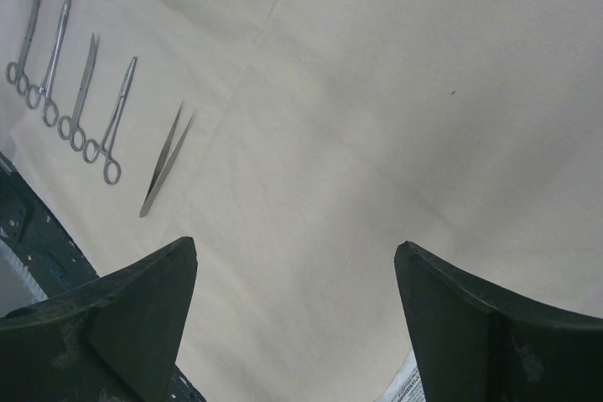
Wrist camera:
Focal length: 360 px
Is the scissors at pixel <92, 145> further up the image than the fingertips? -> yes
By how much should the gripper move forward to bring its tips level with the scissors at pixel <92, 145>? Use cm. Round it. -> 24 cm
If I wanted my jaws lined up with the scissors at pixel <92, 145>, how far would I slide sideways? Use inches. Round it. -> 9 in left
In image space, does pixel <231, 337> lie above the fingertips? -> no
